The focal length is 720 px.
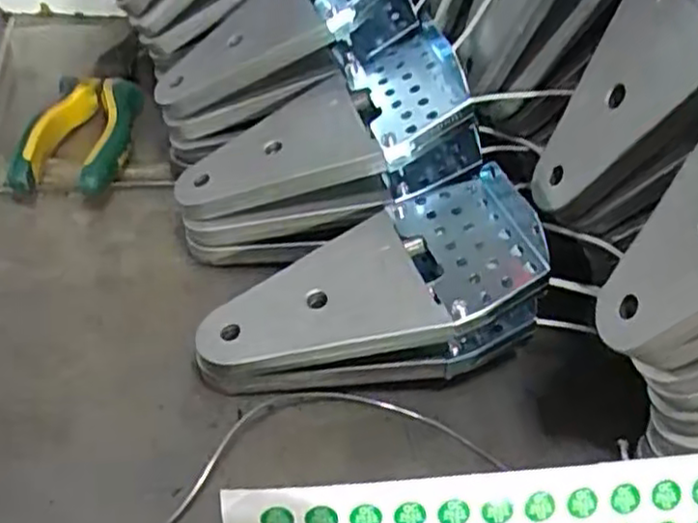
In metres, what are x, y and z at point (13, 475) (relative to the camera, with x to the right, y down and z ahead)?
(-0.123, 0.079, 0.263)

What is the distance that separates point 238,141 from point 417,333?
14.0cm

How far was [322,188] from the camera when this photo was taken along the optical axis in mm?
320

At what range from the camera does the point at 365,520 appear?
0.692 ft

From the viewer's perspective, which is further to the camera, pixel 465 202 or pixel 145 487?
pixel 465 202

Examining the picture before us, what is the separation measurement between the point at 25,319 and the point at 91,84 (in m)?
0.173

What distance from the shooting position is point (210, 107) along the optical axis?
37.0cm

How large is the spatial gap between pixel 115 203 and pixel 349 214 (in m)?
0.128

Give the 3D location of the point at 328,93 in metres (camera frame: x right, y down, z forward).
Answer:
(-0.010, -0.080, 0.347)

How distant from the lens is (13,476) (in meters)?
0.262

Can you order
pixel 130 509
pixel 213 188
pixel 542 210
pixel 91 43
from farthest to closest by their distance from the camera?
pixel 91 43 → pixel 213 188 → pixel 542 210 → pixel 130 509

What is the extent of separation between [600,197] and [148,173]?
0.241m

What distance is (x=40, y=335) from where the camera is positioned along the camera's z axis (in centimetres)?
30.8

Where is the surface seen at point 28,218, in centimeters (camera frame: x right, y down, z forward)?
(-16.1, -2.1, 36.2)

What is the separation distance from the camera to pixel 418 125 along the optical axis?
0.308 metres

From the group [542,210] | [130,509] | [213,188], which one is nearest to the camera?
[130,509]

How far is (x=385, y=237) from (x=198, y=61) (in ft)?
0.516

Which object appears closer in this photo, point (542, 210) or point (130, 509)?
point (130, 509)

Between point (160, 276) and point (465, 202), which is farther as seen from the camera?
point (160, 276)

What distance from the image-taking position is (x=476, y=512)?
8.37 inches

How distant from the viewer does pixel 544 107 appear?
1.071 feet

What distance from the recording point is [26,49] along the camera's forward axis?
0.563m

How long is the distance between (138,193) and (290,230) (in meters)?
0.098
